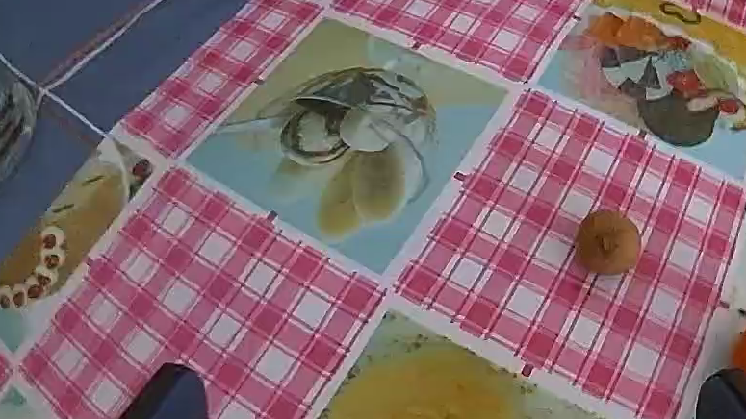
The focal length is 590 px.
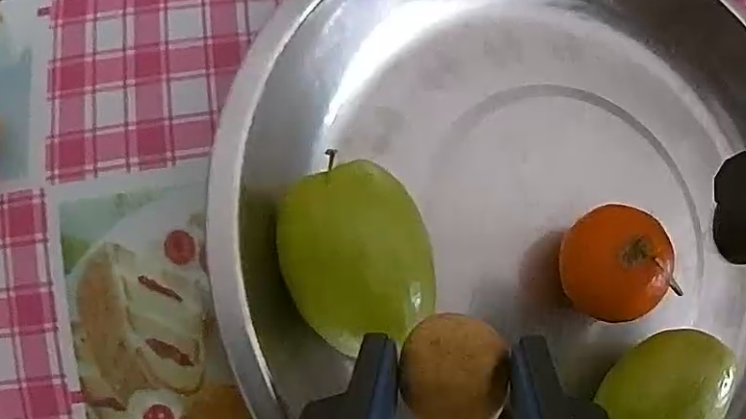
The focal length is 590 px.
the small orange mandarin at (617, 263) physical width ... 36 mm
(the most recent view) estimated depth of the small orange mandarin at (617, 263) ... 165 mm
